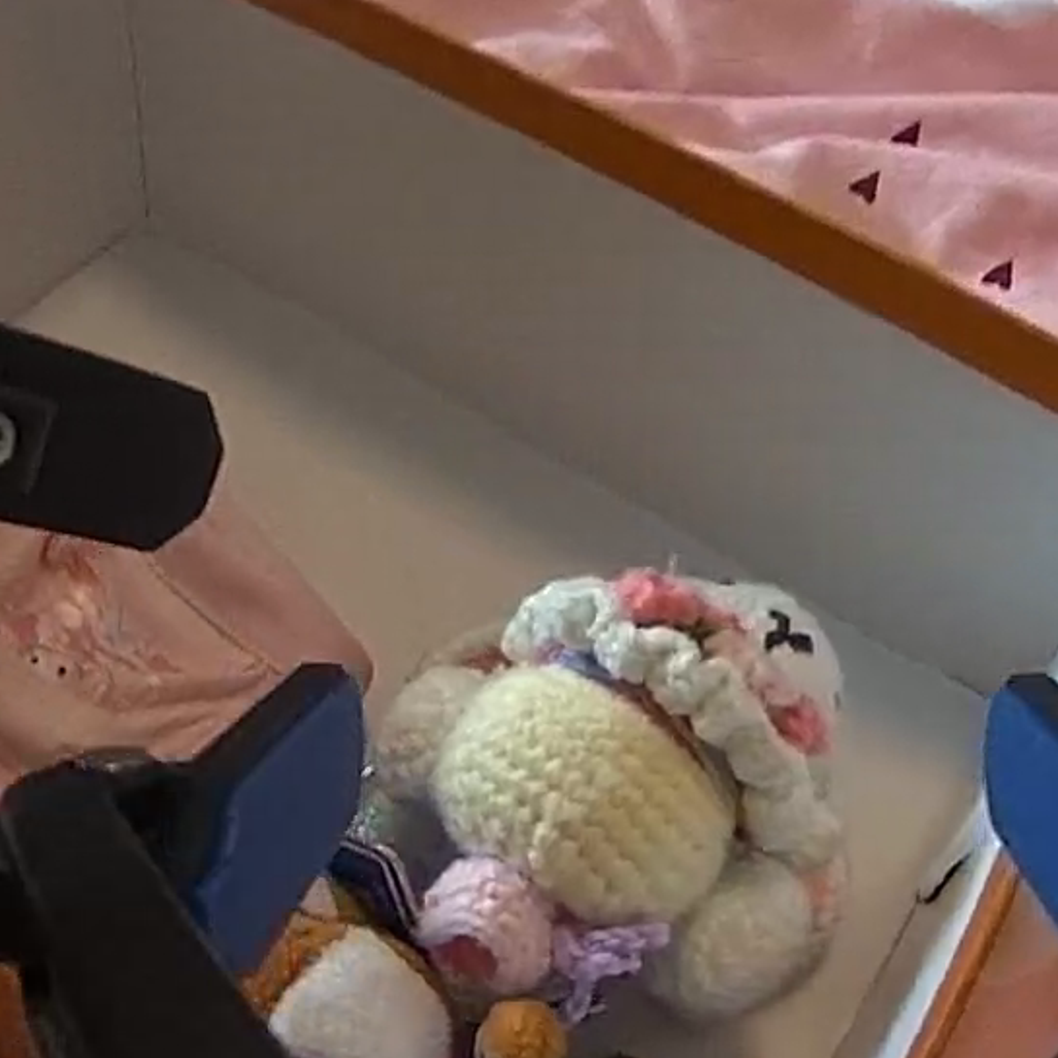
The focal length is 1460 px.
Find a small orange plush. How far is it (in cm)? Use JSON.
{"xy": [358, 1008], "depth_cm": 21.8}
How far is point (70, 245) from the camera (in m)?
0.399
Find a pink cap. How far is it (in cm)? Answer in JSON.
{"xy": [66, 620], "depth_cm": 28.9}
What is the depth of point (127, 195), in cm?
41.1
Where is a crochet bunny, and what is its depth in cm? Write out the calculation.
Location: (610, 794)
Edge pixels: (608, 579), (608, 981)
Apparent size = 981 − 579 = 402 px
Physical size ≈ 6.9 cm
Depth = focal length × physical size / apparent size = 1460 × 6.9 / 402 = 25.1 cm
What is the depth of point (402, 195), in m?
0.360
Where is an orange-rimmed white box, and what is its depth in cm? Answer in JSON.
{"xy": [649, 193], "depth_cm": 31.9}
